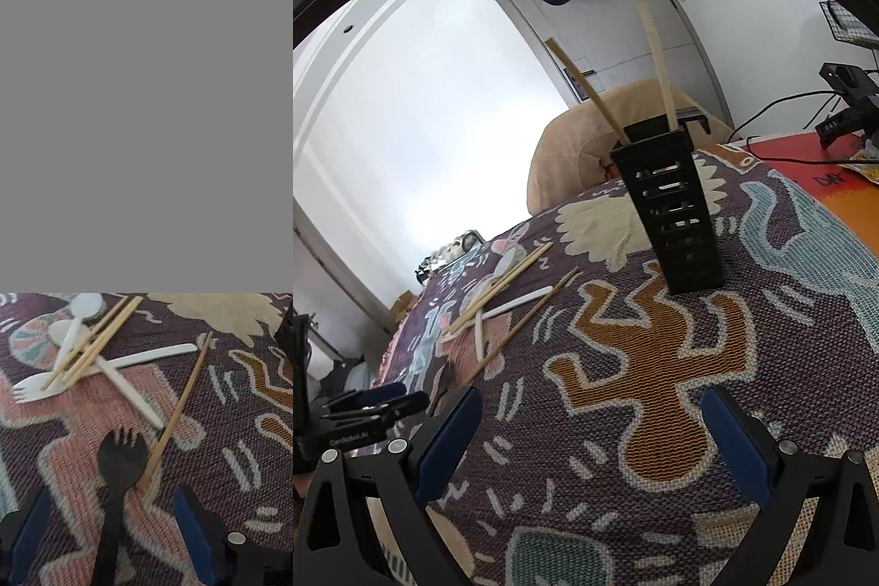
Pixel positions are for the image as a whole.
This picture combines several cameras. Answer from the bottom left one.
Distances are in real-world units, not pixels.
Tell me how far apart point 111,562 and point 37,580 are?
0.048 meters

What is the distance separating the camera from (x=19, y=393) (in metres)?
0.182

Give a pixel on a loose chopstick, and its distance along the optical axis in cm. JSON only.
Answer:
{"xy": [179, 411], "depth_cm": 19.5}

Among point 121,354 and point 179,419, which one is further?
point 121,354

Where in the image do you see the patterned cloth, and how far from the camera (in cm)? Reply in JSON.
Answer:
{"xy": [290, 466], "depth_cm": 19.0}

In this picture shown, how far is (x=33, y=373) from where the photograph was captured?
20.2 cm

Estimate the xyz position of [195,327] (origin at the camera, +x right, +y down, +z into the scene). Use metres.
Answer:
(0.060, -0.128, 0.266)

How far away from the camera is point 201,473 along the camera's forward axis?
17.6 cm

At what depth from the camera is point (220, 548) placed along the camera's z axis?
0.079 meters

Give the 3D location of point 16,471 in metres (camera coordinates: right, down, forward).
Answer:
(-0.090, 0.024, 0.156)

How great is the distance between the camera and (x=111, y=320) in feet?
0.800

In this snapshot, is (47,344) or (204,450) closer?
(204,450)

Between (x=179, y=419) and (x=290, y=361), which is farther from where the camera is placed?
(x=290, y=361)

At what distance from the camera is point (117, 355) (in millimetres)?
225

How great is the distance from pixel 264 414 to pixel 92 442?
0.155 metres

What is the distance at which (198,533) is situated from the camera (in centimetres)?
8.9

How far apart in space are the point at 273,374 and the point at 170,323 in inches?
5.17

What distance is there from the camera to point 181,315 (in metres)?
0.274

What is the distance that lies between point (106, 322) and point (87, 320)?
0.025m

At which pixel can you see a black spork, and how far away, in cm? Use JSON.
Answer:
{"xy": [115, 499], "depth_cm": 15.1}
